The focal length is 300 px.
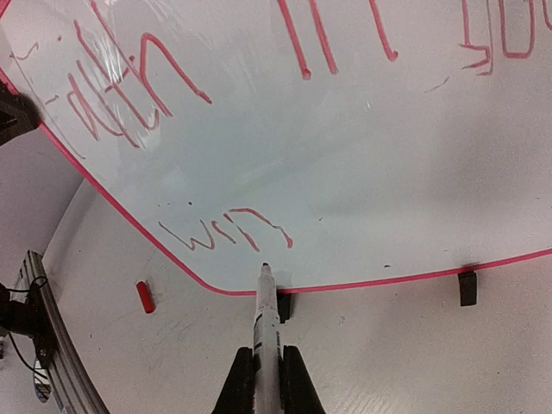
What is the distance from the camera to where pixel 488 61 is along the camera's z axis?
0.088 m

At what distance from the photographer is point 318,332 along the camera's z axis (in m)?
0.236

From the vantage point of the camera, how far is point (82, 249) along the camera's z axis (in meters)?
0.466

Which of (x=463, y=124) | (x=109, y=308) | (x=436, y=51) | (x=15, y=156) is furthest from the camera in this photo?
(x=15, y=156)

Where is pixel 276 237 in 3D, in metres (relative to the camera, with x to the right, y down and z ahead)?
(0.005, 0.019, 0.192)

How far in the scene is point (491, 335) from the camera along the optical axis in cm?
16.9

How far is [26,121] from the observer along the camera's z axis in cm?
13.0

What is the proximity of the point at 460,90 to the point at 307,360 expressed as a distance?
0.226 metres

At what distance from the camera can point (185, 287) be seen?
32.0 centimetres

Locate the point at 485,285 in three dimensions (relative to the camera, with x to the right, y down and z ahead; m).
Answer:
(0.170, 0.061, 0.186)

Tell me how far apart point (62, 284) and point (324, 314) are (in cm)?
50.1

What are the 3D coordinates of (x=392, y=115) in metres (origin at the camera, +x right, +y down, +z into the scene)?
(0.053, -0.040, 0.116)

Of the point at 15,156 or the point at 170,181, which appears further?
the point at 15,156

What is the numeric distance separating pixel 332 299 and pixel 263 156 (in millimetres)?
154

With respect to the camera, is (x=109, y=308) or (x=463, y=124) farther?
(x=109, y=308)

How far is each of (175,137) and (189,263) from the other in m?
0.125

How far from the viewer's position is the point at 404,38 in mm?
90

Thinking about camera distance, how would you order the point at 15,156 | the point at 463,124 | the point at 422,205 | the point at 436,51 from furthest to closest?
the point at 15,156 > the point at 422,205 > the point at 463,124 > the point at 436,51

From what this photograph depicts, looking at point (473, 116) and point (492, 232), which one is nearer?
point (473, 116)

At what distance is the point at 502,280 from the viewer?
180 millimetres

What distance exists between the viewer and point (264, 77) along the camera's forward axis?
0.112 metres

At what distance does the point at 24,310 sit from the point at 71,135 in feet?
1.588
